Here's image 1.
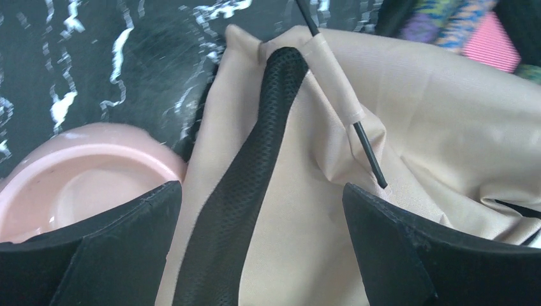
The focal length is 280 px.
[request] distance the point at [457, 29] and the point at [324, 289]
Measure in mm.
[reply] 330 mm
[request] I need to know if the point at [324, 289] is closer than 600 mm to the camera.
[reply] yes
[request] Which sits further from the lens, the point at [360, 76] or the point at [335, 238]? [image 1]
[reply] the point at [335, 238]
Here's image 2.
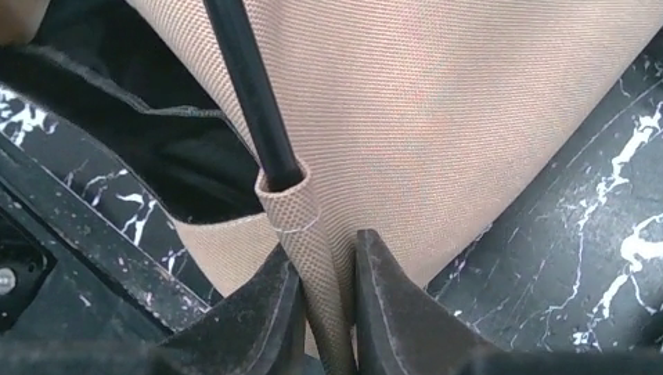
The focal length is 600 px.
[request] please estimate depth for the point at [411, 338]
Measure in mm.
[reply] 83 mm
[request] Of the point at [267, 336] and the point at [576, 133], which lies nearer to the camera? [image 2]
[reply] the point at [267, 336]
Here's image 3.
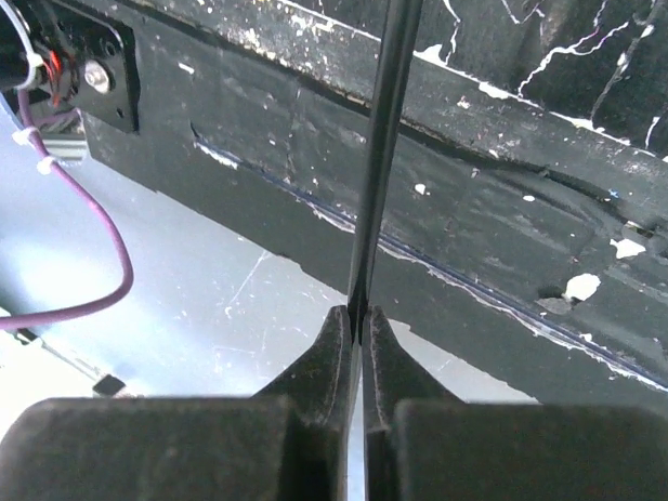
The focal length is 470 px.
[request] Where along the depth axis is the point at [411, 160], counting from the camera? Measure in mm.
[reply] 228 mm
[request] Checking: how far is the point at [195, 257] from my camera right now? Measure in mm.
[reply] 369 mm
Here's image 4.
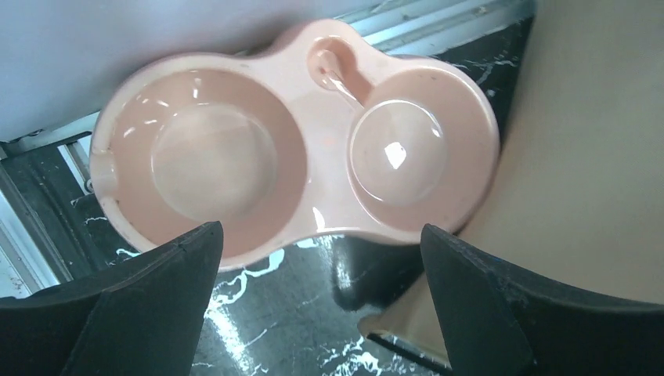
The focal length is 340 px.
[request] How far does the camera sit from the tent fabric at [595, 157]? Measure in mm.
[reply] 217 mm
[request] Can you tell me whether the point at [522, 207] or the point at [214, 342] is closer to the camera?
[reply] the point at [522, 207]
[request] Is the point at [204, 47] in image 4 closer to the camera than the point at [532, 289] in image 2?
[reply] yes
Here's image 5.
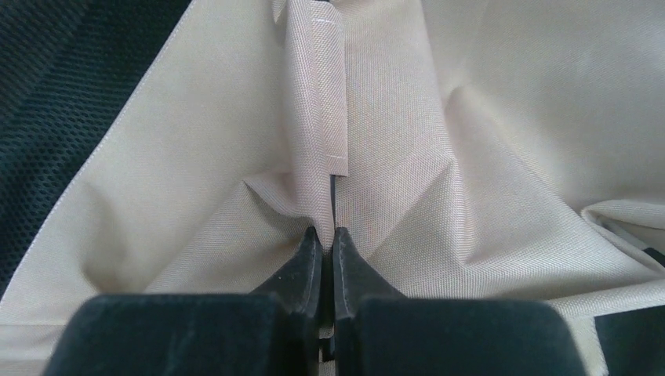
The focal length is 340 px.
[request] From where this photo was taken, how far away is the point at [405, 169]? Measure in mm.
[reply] 160 mm
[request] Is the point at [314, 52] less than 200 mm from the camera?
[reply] yes
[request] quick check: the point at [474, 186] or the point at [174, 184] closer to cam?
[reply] the point at [474, 186]
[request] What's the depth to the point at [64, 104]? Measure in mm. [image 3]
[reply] 342 mm
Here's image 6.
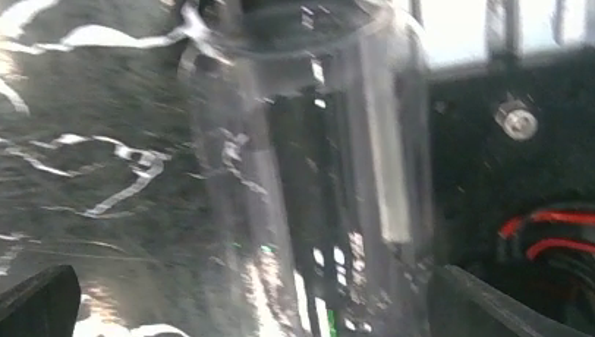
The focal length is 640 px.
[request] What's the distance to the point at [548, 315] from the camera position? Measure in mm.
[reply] 203 mm
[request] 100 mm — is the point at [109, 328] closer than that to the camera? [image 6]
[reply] no
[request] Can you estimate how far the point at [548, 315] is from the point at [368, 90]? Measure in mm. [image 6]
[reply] 92 mm
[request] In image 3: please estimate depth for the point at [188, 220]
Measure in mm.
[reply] 346 mm
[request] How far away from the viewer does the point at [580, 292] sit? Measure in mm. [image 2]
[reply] 335 mm
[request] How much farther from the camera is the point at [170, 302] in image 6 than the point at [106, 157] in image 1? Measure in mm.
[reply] 45 mm
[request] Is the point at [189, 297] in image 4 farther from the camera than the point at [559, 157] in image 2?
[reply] no
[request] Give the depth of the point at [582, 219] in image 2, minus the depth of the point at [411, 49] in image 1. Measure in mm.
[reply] 92 mm
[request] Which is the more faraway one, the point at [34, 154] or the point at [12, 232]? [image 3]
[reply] the point at [12, 232]
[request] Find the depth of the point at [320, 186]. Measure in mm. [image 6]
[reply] 230 mm
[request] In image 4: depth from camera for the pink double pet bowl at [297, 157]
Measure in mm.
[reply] 243 mm
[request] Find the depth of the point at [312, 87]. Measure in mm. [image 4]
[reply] 229 mm
